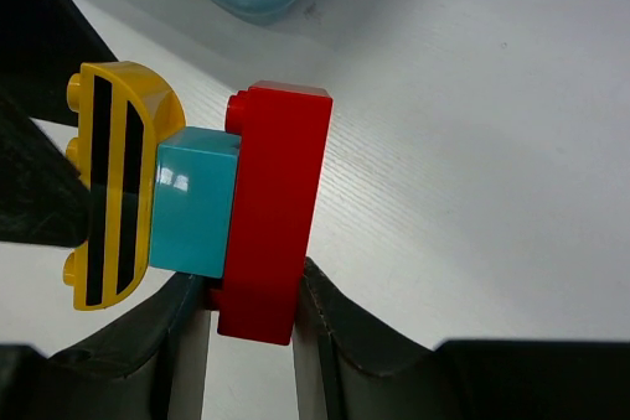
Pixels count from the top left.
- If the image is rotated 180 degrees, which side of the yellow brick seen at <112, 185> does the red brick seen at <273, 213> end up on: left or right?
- Left
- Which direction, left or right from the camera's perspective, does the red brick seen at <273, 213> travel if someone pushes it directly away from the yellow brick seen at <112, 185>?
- Right
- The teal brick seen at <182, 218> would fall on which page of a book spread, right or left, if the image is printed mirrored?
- Right
